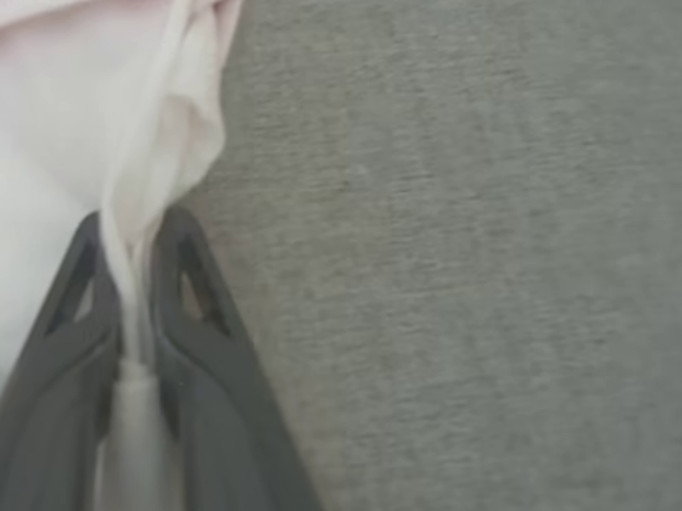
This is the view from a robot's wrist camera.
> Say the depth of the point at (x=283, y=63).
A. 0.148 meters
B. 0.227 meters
A
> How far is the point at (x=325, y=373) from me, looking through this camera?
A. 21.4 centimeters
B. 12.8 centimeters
B
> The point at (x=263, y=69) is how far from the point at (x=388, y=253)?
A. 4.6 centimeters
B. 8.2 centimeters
A
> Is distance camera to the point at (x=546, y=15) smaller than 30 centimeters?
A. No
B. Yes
B
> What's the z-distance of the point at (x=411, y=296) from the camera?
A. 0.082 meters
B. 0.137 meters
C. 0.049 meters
B
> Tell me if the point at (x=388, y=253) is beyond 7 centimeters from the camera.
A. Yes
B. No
A
